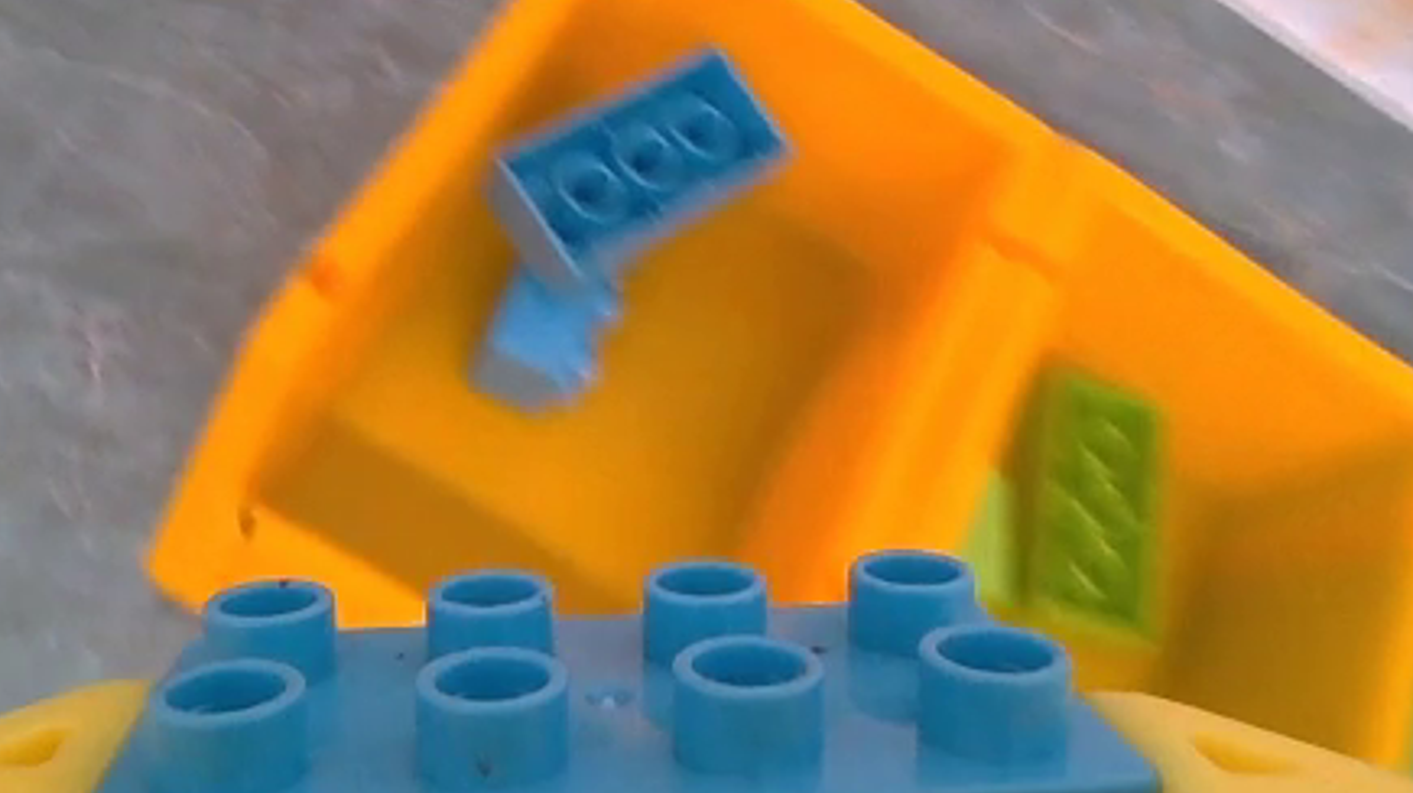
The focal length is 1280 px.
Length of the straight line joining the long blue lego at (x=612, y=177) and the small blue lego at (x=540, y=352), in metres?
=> 0.042 metres
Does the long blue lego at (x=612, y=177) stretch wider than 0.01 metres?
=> yes
